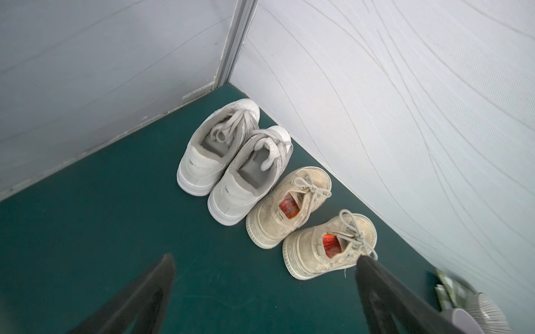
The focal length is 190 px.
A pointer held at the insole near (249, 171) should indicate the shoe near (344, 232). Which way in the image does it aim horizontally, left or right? right
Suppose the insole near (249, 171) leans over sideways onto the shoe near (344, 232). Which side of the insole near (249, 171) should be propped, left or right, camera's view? right
